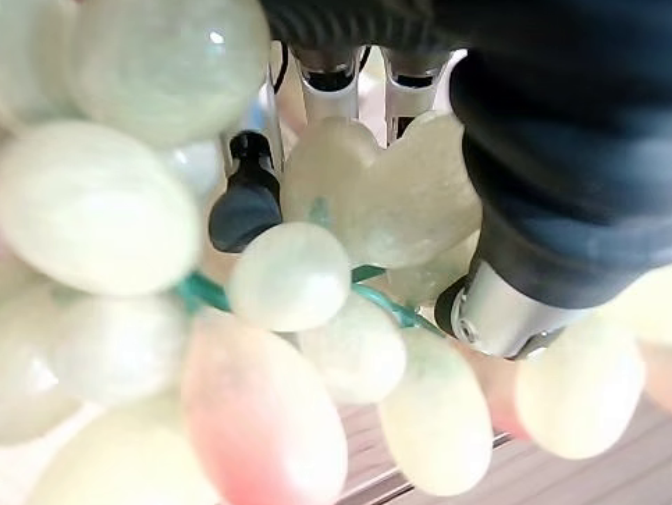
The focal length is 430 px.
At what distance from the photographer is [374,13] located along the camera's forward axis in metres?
0.07

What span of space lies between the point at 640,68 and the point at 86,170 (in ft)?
0.24

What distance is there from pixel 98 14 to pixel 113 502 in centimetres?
8.0

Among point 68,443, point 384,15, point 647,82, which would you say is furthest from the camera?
point 68,443

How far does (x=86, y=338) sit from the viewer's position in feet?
0.27

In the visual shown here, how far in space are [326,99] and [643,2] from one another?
11.0 cm

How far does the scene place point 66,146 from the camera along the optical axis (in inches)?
2.73

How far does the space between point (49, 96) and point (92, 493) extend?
0.07 metres

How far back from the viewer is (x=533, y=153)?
0.05 meters

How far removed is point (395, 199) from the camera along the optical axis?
0.09 meters

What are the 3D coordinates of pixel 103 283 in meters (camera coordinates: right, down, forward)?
(-0.038, 0.005, 0.075)

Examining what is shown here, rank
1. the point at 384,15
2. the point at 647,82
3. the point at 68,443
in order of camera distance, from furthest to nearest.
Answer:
the point at 68,443, the point at 384,15, the point at 647,82

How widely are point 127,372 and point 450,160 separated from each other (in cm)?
7.3

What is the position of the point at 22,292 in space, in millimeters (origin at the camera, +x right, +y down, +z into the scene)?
(-57, 8, 85)

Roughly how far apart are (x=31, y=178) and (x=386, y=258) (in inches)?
2.36

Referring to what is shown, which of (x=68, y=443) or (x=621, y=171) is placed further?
(x=68, y=443)

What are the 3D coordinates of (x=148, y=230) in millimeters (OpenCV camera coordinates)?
(-30, -3, 72)

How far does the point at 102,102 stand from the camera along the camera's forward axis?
0.07m

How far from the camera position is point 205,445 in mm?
84

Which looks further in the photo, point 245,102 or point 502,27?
point 245,102

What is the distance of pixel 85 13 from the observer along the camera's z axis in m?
0.07

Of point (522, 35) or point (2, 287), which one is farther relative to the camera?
point (2, 287)

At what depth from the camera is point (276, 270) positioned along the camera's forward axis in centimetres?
8.1
